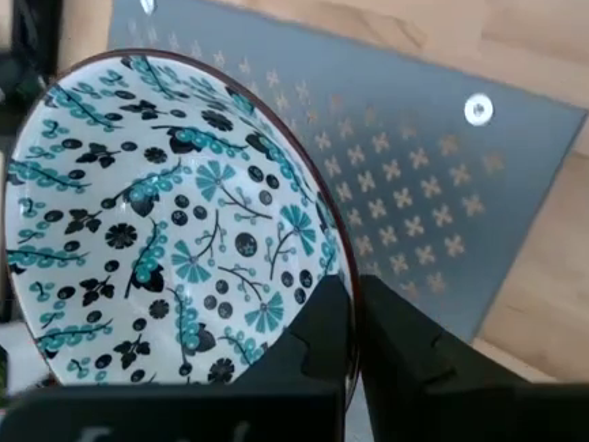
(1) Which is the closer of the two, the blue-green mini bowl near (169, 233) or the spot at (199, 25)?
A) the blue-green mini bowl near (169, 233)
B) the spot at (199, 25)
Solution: A
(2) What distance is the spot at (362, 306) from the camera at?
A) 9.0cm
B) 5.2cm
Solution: A
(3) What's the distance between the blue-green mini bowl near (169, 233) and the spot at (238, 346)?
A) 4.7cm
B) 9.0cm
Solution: A
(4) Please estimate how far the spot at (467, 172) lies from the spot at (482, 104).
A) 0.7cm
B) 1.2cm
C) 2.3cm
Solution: C
